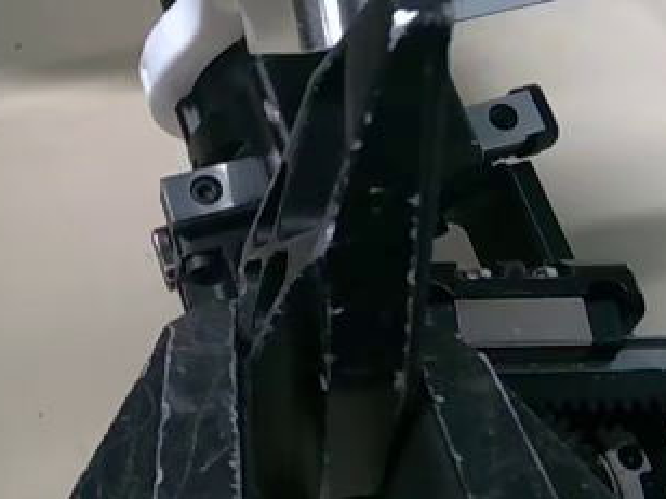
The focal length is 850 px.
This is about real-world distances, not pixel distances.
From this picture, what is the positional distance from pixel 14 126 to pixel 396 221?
0.173 metres

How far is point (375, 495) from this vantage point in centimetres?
8.2

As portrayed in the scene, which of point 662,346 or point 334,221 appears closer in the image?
point 334,221

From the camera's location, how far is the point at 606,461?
0.406 feet

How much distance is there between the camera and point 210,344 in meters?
0.078

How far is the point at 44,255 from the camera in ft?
0.637

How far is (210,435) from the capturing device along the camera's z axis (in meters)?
0.067

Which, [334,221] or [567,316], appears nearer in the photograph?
[334,221]

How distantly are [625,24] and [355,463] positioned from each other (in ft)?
0.627

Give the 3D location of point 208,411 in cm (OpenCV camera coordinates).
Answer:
(-1.0, 1.3, 6.9)

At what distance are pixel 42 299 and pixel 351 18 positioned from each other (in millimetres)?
122

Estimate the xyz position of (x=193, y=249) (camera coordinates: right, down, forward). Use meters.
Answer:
(-0.023, 0.000, 0.139)

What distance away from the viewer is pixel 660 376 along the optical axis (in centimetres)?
11.9

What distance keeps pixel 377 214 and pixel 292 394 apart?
0.021 metres

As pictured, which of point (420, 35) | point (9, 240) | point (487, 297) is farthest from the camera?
point (9, 240)

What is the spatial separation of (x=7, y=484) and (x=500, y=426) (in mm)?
128

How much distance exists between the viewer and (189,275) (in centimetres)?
14.0

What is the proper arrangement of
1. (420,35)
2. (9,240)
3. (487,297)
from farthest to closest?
(9,240) > (487,297) > (420,35)

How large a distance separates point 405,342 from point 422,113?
0.019 metres

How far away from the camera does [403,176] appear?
0.214 ft

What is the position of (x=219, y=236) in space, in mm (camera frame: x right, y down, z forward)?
(-18, -2, 139)

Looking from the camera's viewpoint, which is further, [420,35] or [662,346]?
[662,346]

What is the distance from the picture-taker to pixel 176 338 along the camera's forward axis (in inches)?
3.10
